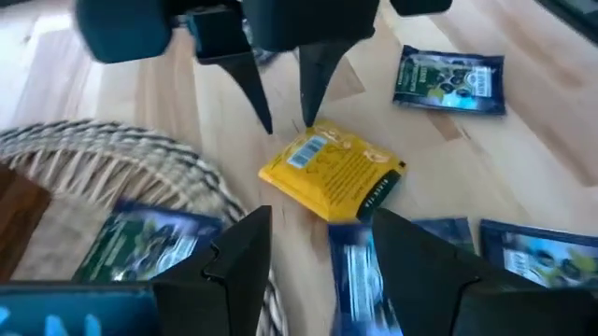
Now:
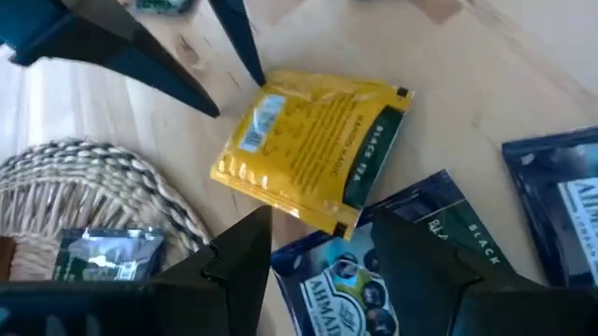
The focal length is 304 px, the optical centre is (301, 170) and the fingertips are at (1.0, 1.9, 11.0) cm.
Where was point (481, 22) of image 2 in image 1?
[472, 150]
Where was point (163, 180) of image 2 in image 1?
[226, 184]
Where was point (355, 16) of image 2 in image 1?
[392, 113]
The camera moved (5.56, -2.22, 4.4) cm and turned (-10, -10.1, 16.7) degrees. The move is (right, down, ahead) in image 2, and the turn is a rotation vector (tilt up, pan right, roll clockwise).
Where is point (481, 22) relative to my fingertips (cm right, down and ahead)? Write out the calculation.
Match in image 1: (472, 150)
Lens distortion: small
Without the rotation = (472, 150) rotated by (10, 10.1, -16.7) degrees = (536, 24)
Parallax in x = 536 - 481 = 55 px
Pixels from centre = 536 - 301 = 235 px
Depth = (focal length × move right - pixels from centre × move ahead) / parallax = (304 × 5.56 - 235 × 4.4) / 55 = (1690.24 - 1034) / 55 = 656.24 / 55 = 11.9 cm
Right of the camera = (x - centre x) × depth / focal length = (481 - 301) × 11.9 / 304 = 7.0 cm
Down from the camera = (y - centre y) × depth / focal length = (22 - 170) × 11.9 / 304 = -5.8 cm
From the fingertips = (right, down, depth) - fingertips = (7.0, -5.8, 11.9) - (1.0, 1.9, 11.0) = (6.0, -7.7, 0.9) cm
Between the fingers? no
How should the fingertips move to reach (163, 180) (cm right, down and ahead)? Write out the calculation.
Match in image 1: (226, 184)
Lens distortion: small
Without the rotation = (226, 184) rotated by (10, 10.1, -16.7) degrees = (280, 145)
Parallax in x = 280 - 163 = 117 px
Pixels from centre = 280 - 301 = -21 px
Depth = (focal length × move right - pixels from centre × move ahead) / parallax = (304 × 5.56 - (-21) × 4.4) / 117 = (1690.24 - (-92.4)) / 117 = 1782.64 / 117 = 15.2 cm
Right of the camera = (x - centre x) × depth / focal length = (163 - 301) × 15.2 / 304 = -6.9 cm
Down from the camera = (y - centre y) × depth / focal length = (180 - 170) × 15.2 / 304 = 0.5 cm
From the fingertips = (right, down, depth) - fingertips = (-6.9, 0.5, 15.2) - (1.0, 1.9, 11.0) = (-7.9, -1.4, 4.2) cm
Between the fingers? no
